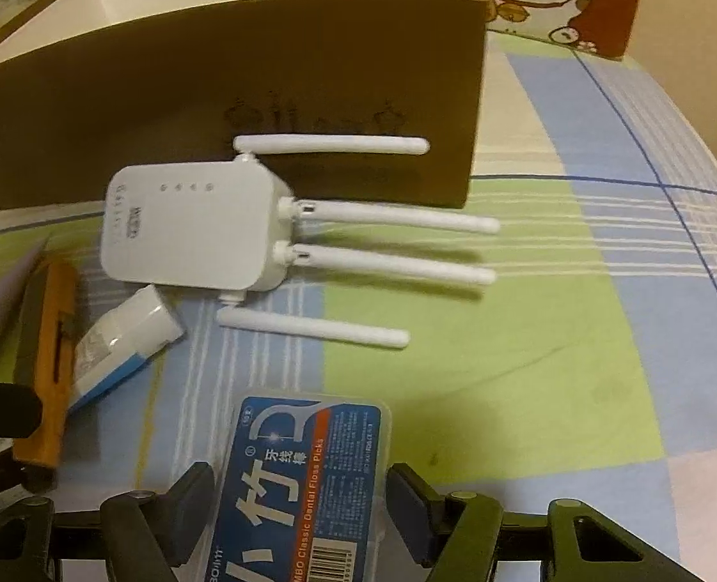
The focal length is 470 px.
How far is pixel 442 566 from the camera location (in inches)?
2.57

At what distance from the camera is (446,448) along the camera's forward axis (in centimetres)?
17.5

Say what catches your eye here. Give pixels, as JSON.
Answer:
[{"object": "floss box", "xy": [298, 504]}]

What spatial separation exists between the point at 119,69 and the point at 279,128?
87mm

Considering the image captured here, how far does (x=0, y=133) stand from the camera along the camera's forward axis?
0.23 m

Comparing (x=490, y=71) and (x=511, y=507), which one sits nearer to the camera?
(x=511, y=507)

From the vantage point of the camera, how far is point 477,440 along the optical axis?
177mm

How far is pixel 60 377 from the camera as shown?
0.555 feet

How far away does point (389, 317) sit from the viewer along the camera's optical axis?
214 millimetres

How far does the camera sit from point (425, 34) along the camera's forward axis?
0.18 metres

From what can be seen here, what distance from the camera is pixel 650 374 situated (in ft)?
0.62

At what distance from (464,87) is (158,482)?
0.692ft

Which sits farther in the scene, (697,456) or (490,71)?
(490,71)

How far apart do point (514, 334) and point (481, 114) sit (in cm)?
17.9

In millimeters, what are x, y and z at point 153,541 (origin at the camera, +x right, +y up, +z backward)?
(-34, -42, -68)

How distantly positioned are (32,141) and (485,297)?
0.27 m

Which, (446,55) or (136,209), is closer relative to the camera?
(446,55)

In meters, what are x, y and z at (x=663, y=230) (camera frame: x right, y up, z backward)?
(0.184, 0.042, -0.245)
